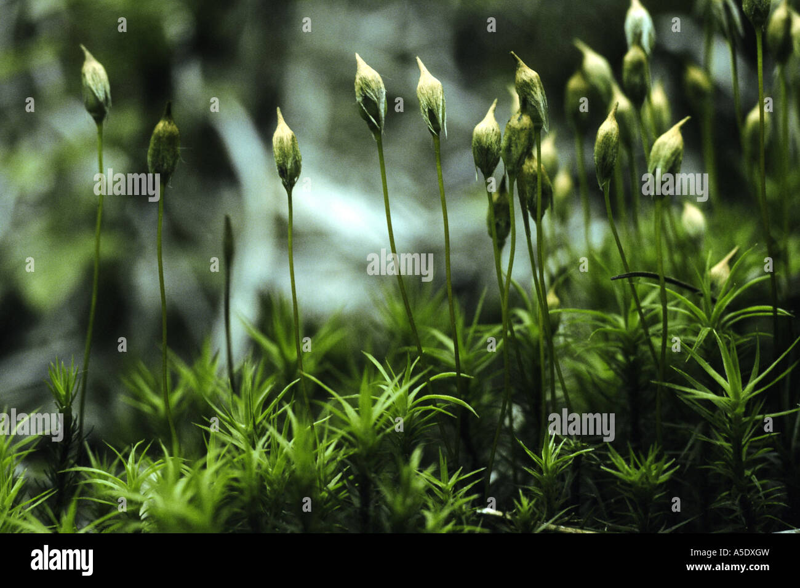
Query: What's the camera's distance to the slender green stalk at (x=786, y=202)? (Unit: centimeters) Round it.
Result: 8 cm.
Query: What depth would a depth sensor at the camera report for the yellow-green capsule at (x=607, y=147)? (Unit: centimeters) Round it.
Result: 6 cm.
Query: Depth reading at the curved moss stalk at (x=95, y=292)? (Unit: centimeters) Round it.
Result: 7 cm.
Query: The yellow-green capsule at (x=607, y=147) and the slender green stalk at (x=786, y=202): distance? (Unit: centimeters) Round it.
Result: 3 cm.
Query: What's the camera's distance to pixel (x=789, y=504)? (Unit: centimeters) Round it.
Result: 7 cm.
